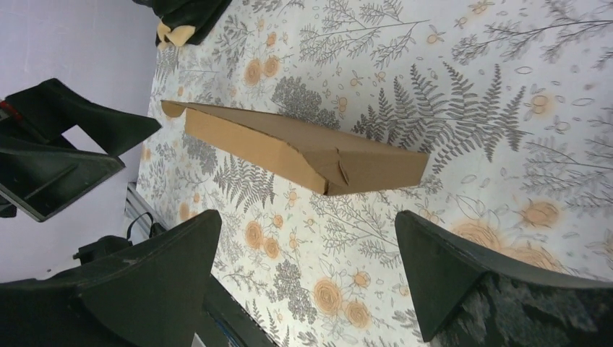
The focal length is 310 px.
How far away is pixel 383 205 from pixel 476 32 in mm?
173

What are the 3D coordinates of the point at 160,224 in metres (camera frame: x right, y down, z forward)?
(-0.319, 0.101, 0.667)

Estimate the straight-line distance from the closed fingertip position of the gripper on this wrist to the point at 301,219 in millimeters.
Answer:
243

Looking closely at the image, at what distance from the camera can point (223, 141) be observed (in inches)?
10.58

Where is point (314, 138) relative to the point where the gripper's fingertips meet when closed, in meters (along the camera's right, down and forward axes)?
(0.004, -0.046, 0.079)

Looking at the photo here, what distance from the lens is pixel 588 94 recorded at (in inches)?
8.33

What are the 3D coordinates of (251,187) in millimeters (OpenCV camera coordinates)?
(-85, 15, 459)

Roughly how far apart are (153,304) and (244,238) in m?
0.39

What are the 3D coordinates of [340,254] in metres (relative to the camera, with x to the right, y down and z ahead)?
(0.034, 0.086, 0.349)

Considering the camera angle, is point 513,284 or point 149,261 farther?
point 149,261

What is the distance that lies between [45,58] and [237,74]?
1.395ft

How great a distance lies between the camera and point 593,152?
8.23 inches

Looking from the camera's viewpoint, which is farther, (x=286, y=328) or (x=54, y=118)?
(x=286, y=328)

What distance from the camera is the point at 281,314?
0.41m

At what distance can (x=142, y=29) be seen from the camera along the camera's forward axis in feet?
2.27

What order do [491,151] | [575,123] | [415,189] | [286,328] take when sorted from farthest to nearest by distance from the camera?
[286,328] > [415,189] > [491,151] > [575,123]

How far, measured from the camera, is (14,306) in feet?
0.16

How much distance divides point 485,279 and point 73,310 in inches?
3.45

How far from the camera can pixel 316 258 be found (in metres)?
0.37

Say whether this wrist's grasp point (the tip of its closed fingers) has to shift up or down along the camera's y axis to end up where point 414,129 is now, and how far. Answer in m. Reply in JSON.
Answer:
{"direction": "up", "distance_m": 0.063}

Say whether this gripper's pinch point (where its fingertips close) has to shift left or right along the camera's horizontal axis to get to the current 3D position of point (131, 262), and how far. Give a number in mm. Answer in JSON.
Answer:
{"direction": "left", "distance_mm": 46}

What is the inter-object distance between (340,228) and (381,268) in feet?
0.20

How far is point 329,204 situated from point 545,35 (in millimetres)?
242

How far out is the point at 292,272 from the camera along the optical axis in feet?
1.31

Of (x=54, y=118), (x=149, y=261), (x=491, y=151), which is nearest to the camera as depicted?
(x=149, y=261)

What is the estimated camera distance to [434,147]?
0.28 metres

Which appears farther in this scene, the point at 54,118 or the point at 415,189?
the point at 54,118
